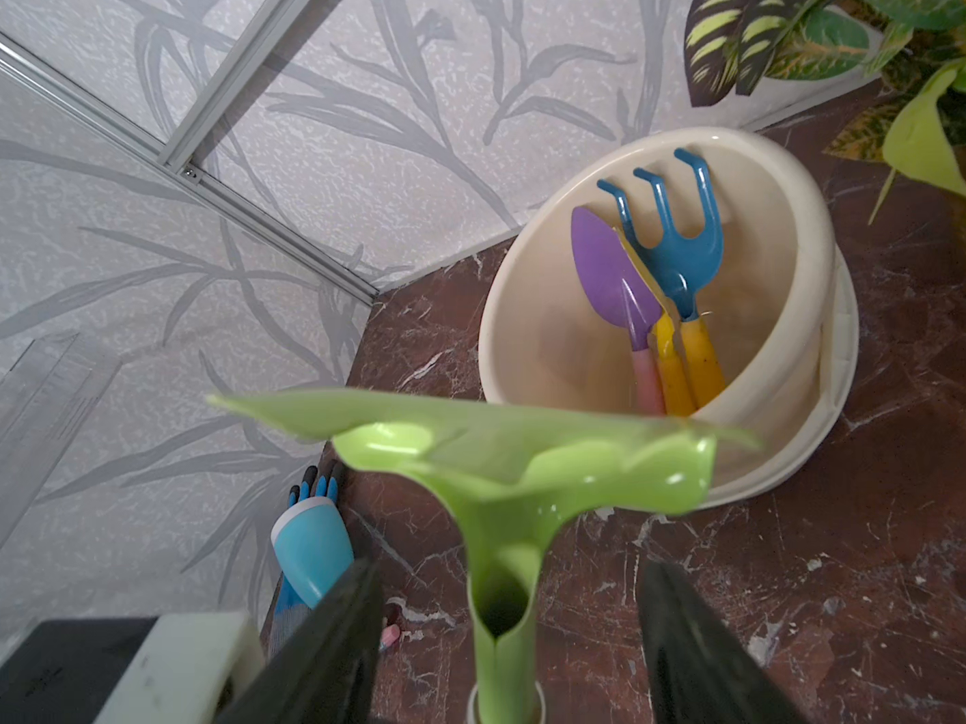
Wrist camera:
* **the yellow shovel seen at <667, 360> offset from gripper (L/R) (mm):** 119 to the right
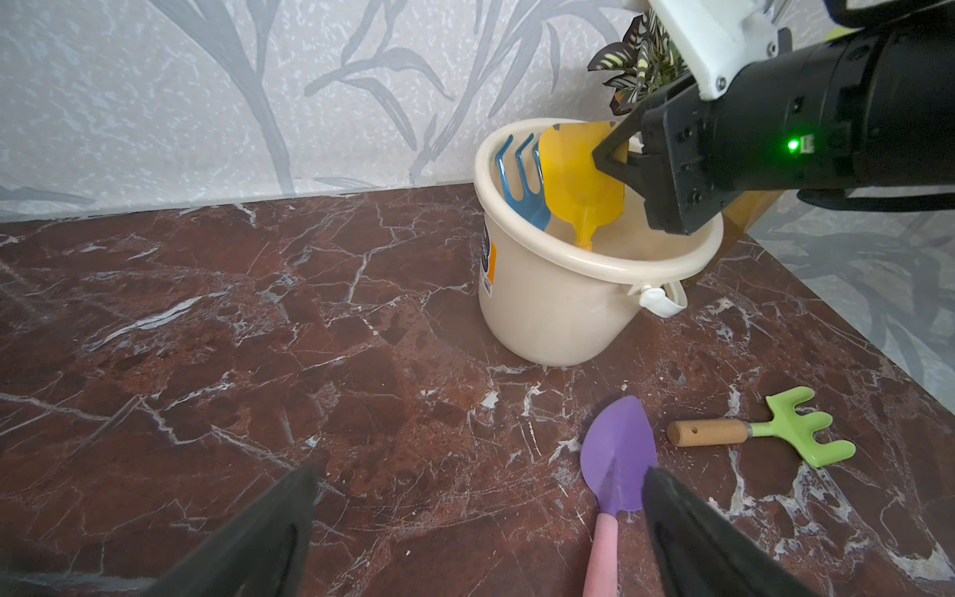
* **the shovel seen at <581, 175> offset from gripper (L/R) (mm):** 86 to the right
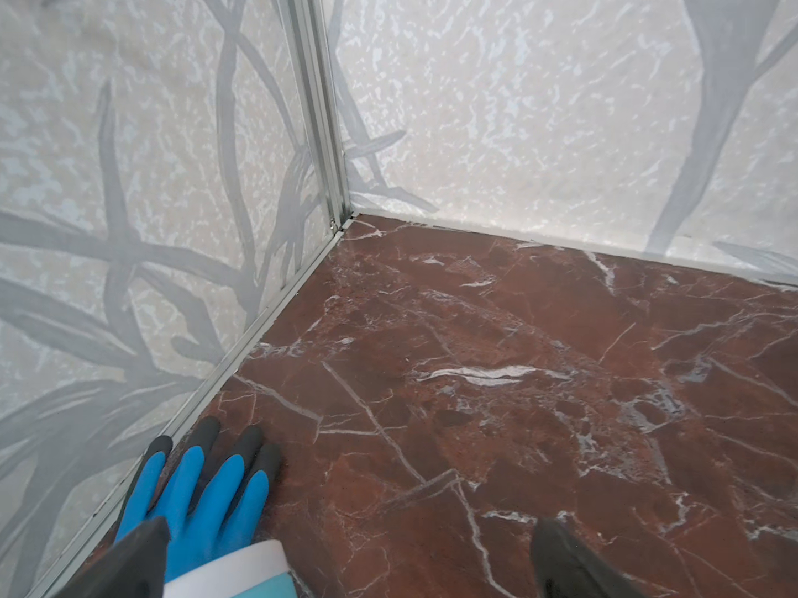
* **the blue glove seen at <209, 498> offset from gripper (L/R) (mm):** 96 to the left
